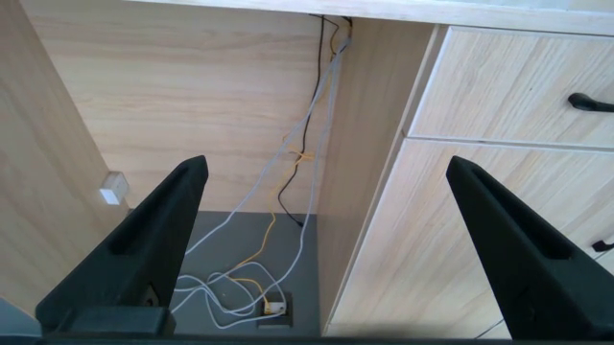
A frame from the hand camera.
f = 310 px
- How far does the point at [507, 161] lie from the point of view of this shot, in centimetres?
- around 41.8 cm
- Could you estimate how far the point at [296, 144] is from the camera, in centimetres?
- around 100.2 cm
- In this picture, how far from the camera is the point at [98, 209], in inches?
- around 40.4 in
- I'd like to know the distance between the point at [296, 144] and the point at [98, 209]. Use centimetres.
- around 67.7 cm
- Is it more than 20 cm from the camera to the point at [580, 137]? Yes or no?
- yes
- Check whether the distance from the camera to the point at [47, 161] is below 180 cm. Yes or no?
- yes
